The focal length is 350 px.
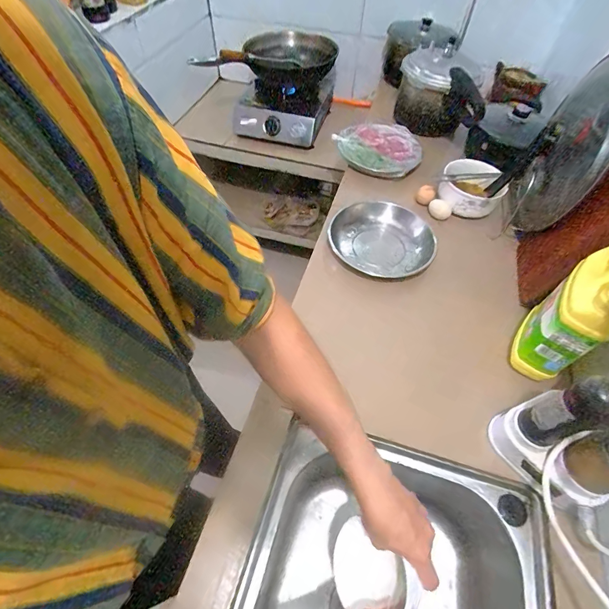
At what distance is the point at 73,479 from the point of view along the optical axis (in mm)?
220

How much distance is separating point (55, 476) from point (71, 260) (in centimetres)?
12.8

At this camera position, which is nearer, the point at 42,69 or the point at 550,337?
the point at 42,69

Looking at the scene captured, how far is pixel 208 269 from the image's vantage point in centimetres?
29.1

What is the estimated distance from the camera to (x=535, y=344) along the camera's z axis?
1.776 ft

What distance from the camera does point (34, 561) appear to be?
0.205 meters

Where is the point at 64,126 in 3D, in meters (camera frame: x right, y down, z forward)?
(-0.130, -0.096, 0.189)

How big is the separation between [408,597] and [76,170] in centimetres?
49.3

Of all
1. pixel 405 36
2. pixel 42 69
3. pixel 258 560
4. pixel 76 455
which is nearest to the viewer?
pixel 42 69

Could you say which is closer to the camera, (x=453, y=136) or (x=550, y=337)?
(x=550, y=337)

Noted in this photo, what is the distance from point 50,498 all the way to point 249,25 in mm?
1711

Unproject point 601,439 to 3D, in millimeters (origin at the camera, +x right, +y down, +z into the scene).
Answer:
(346, 158, 407)

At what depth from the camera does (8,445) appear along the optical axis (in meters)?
0.181

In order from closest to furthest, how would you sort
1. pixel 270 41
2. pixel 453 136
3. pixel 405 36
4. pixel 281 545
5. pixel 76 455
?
pixel 76 455 → pixel 281 545 → pixel 453 136 → pixel 405 36 → pixel 270 41

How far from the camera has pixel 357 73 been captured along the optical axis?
157.9cm

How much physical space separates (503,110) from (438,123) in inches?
6.78

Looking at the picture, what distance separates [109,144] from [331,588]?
68.8 centimetres

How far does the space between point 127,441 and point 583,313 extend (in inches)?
21.61

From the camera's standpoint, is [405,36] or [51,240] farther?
[405,36]

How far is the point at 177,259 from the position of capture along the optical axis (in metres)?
0.271

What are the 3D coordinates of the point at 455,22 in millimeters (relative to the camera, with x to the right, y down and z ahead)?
(529, -987, 1219)

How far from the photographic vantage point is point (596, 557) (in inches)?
17.70

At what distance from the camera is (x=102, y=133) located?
201 mm
